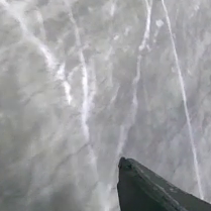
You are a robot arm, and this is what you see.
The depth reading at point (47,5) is 20.7 centimeters.
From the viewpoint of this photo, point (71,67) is 21.4 centimeters away.
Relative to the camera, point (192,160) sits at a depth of 29.6 centimeters.
